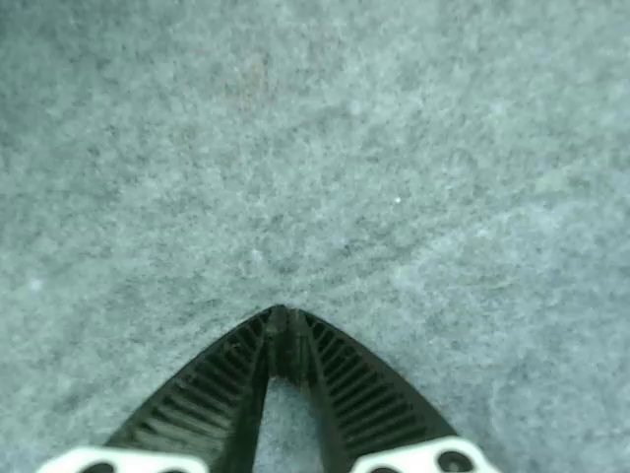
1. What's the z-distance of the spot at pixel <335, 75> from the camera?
0.117 metres
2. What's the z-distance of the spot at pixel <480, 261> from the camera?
0.114 metres
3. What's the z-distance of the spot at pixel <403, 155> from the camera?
0.115 metres
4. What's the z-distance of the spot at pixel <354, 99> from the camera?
0.116 metres
